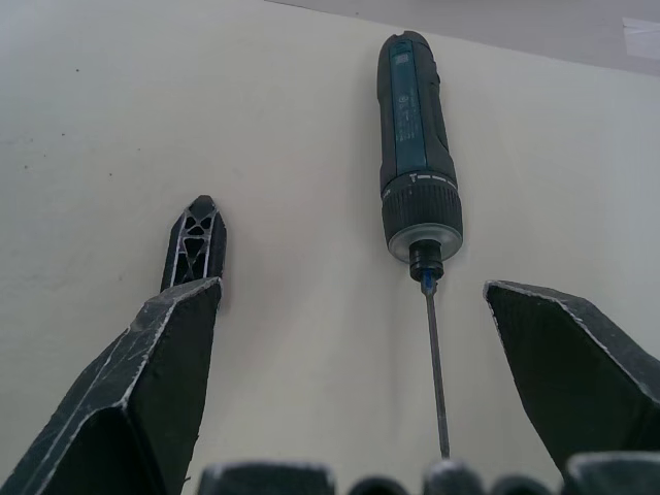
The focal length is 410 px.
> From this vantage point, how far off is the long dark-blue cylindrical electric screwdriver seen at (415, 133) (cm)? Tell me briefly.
The long dark-blue cylindrical electric screwdriver seen at (415, 133) sits about 20 centimetres away.
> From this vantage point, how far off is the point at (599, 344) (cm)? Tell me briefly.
The point at (599, 344) sits about 6 centimetres away.
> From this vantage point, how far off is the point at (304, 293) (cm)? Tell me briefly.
The point at (304, 293) sits about 19 centimetres away.
